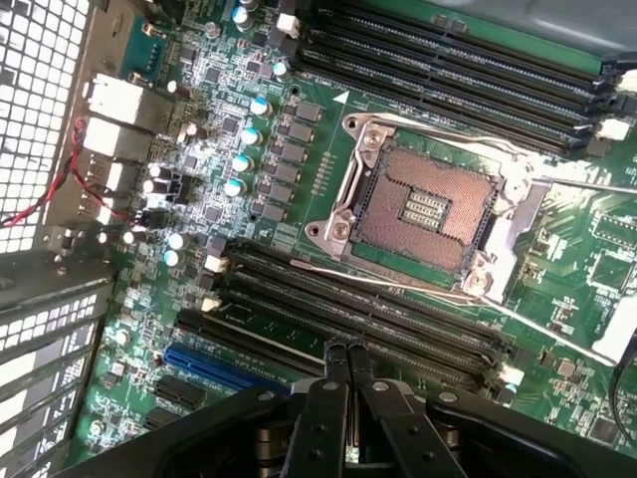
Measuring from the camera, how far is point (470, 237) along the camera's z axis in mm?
187

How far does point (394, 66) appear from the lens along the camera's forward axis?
0.182 meters

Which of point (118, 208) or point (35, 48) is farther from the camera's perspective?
point (118, 208)

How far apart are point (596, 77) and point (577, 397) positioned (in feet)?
0.494

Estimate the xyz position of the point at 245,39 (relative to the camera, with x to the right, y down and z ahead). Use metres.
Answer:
(-0.036, -0.102, 0.194)

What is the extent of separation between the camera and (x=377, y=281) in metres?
0.181

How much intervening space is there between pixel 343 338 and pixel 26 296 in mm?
143

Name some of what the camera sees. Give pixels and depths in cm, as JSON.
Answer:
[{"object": "empty processor socket", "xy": [423, 213], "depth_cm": 19.1}]

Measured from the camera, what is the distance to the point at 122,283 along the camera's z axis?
0.216m

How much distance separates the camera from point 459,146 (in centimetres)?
18.6

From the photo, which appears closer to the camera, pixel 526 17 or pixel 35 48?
pixel 35 48

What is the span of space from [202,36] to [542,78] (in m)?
0.164

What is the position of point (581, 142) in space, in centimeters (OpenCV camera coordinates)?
(11.3, -4.3, 16.6)

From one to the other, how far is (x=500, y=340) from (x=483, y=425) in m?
0.102

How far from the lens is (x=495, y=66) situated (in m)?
0.178

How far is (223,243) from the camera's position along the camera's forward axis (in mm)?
185

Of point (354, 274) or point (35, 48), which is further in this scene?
point (354, 274)

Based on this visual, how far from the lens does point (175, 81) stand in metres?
0.187
